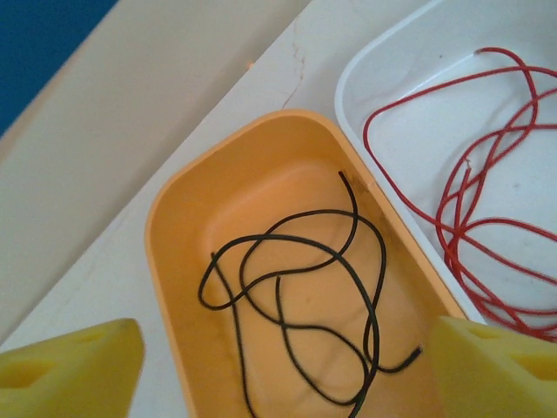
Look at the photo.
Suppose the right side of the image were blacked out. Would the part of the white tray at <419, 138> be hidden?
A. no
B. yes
B. yes
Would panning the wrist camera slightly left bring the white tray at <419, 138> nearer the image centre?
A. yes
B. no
B. no
